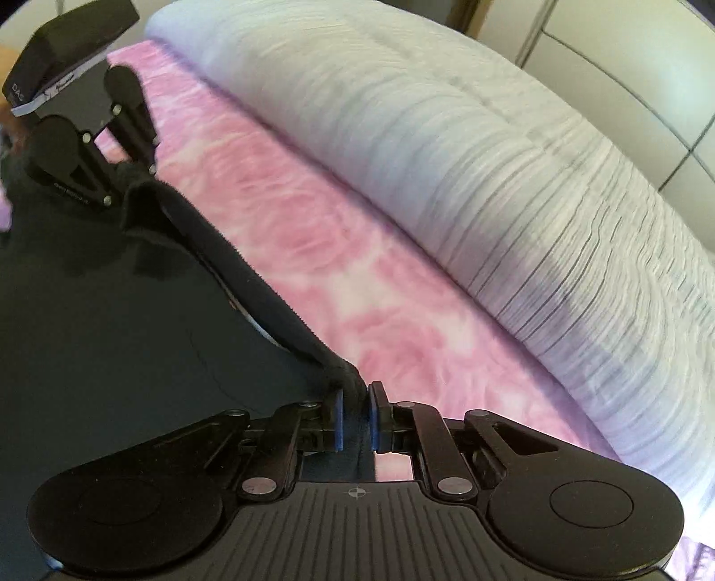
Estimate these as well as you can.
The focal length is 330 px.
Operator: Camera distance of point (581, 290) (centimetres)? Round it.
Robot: 22 centimetres
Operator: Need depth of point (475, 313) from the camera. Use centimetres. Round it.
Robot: 26 centimetres
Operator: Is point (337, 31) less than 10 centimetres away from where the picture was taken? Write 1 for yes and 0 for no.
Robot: 0
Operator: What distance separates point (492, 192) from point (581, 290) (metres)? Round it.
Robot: 0.11 metres
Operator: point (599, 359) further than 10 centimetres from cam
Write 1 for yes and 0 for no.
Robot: 1
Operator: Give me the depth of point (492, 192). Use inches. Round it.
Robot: 9 inches
